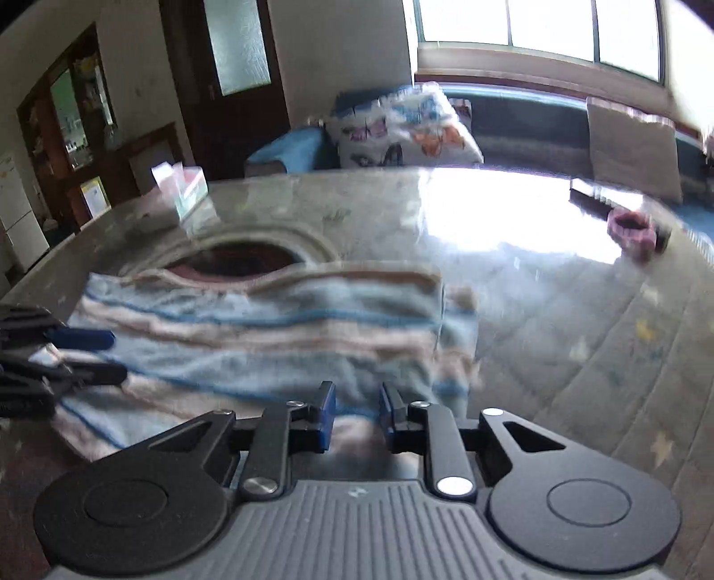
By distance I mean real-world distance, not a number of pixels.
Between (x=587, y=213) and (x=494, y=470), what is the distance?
0.41 m

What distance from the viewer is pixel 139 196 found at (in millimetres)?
2425

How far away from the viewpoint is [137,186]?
2352 millimetres

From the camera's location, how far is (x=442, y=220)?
0.34 meters

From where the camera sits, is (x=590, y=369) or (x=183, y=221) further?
(x=183, y=221)

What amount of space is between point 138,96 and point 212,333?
2804mm

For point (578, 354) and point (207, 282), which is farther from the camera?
point (207, 282)

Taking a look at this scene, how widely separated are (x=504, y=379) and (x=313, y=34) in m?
2.05

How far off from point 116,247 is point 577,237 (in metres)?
0.66

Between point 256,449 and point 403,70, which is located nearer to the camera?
point 256,449

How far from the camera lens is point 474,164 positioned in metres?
1.28

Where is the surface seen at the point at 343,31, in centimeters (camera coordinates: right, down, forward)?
(-7.3, -155.2, 136.8)

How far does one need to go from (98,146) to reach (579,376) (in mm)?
3296

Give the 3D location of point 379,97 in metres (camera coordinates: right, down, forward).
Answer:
(0.120, -1.105, 1.471)

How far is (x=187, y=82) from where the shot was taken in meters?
1.79

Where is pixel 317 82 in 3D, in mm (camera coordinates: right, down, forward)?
(-230, -1326, 1604)

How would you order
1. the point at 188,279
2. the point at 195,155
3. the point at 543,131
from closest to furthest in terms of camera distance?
the point at 188,279 → the point at 543,131 → the point at 195,155

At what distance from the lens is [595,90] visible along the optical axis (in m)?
1.50

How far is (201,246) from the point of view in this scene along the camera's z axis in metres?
0.38

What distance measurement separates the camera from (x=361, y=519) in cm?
4.7

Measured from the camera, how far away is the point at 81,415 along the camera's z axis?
7.33 inches

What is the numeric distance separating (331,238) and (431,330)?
18.5 cm

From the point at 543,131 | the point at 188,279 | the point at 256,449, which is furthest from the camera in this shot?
the point at 543,131
